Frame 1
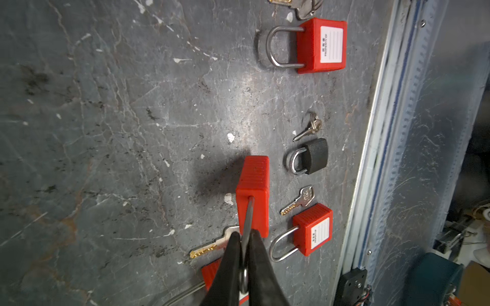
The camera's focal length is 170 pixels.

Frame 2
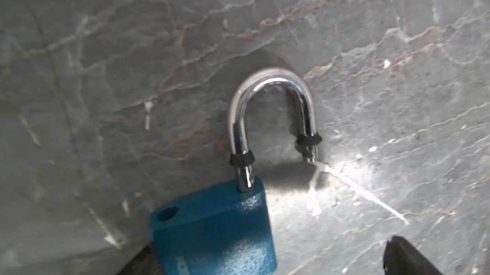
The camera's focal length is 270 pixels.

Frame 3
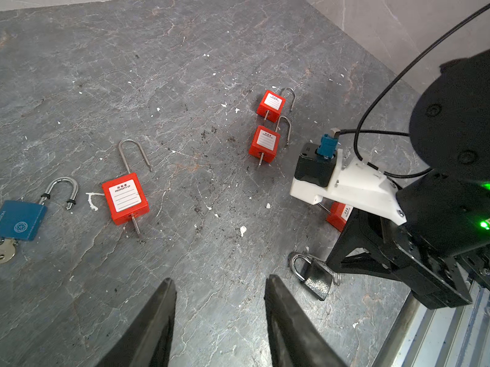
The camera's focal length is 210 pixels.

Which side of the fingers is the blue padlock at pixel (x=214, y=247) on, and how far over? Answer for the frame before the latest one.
1.9 centimetres to the left
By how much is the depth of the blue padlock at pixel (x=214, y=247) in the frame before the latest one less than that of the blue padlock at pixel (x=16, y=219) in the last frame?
12.3 centimetres
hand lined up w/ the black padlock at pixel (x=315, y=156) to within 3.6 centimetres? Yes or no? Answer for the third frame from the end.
No
